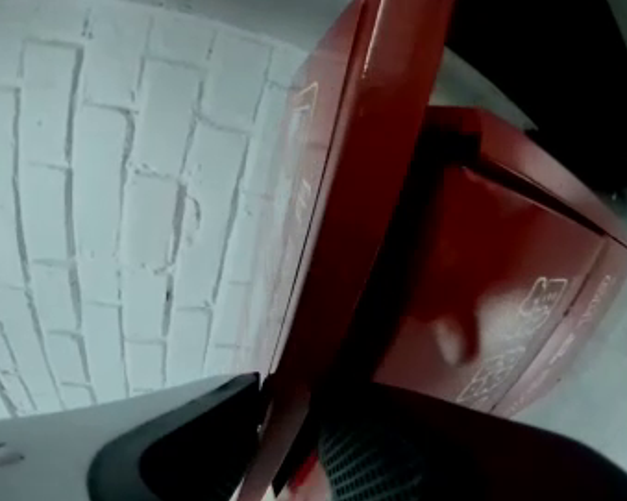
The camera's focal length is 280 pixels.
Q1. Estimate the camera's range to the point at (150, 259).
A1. about 12.9in

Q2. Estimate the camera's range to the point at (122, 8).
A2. about 7.1in

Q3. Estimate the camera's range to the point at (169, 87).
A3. about 9.4in

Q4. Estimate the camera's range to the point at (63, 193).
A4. about 9.8in

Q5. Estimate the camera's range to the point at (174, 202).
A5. about 11.9in

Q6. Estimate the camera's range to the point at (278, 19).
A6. about 9.1in

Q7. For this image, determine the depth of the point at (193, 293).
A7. about 14.7in

